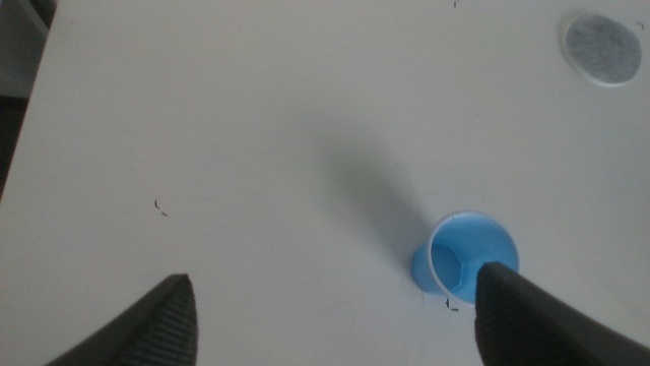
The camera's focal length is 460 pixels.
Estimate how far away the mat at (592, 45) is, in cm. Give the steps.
Physical size ≈ 9.8 cm
Edges: (559, 30), (639, 67)
Size in the image = √((639 - 559)² + (67 - 30)²) = 88 px
Depth = focal length × physical size / size in the image = 460 × 9.8 / 88 = 51.2 cm
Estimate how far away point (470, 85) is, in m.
0.470
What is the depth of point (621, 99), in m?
0.495
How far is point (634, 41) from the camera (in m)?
0.523
